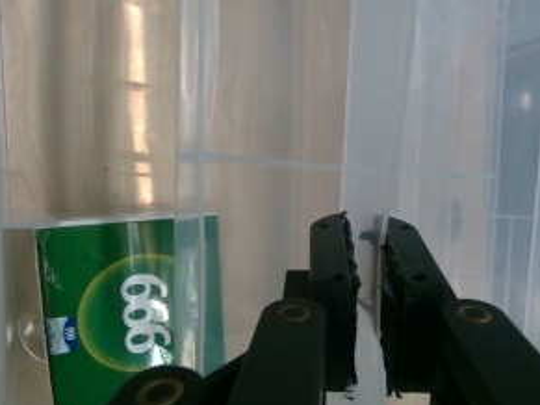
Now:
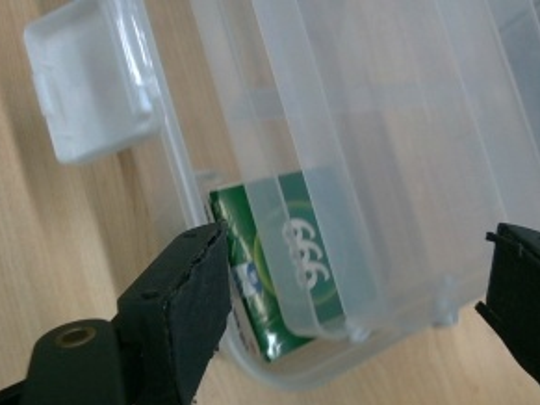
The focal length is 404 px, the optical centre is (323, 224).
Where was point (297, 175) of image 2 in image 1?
[168, 222]
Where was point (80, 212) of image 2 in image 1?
out of view
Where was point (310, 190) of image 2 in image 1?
[178, 243]
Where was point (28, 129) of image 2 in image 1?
out of view
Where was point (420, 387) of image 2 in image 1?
out of view
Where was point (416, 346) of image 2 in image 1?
hidden
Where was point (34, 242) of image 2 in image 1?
out of view
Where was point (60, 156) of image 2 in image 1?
out of view
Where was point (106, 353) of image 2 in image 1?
on the gripper
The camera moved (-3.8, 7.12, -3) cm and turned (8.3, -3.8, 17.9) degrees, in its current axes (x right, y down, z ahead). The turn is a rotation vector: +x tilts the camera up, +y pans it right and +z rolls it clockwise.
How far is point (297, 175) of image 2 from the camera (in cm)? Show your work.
Match in image 1: (168, 222)
Lens distortion: small
With the camera's turn undone = (168, 222) rotated by (-8.3, 3.8, -17.9) degrees = (211, 323)
Shift in y = 323 − 175 = 148 px
Pixels from centre = 323 − 224 = 99 px
Depth = (focal length × move down − pixels from centre × move ahead) / shift = (404 × 7.12 − 99 × (-3)) / 148 = (2876.48 − (-297)) / 148 = 3173.48 / 148 = 21.4 cm
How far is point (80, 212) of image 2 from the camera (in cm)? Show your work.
Match in image 1: out of view, so can't triangulate
Estimated depth ≈ 22.6 cm
